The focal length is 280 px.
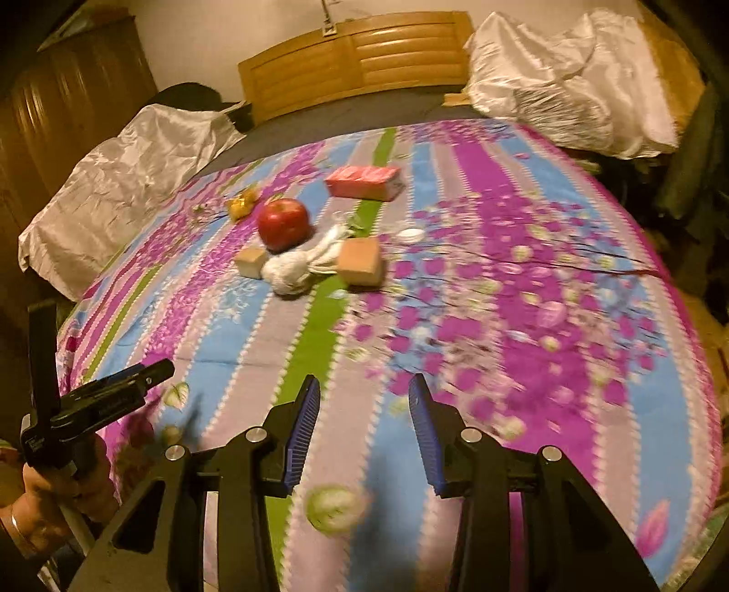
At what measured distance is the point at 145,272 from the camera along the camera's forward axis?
19.44 inches

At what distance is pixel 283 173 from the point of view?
2.079 ft

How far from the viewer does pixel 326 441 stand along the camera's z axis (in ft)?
0.63

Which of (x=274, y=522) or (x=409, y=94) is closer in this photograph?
(x=274, y=522)

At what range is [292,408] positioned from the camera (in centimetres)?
8.9

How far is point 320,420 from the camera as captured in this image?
0.669 ft

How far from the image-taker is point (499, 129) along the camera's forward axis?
1.908ft

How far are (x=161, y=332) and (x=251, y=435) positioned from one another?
0.36 metres

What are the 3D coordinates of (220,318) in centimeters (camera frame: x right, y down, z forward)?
(-17.5, 0.9, 31.1)

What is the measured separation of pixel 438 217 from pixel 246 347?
0.28m

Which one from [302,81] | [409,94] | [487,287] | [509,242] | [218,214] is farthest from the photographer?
[302,81]

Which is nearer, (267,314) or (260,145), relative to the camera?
(267,314)

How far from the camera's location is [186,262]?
1.445 feet

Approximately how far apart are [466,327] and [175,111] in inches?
76.09

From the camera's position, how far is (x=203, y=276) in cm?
38.9

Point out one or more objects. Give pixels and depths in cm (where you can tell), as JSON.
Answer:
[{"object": "wooden headboard", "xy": [356, 54]}, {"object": "gold crumpled wrapper", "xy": [242, 202], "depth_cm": 49.4}, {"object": "crumpled white tissue", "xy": [296, 269], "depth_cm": 28.7}, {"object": "pink packet", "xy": [364, 181], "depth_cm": 41.0}, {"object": "red apple", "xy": [283, 223], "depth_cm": 35.6}, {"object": "striped floral bedsheet", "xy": [501, 296], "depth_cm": 23.5}]

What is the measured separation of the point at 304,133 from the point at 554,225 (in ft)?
3.31

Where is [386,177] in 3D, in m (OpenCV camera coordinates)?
(0.035, -0.204, 0.396)
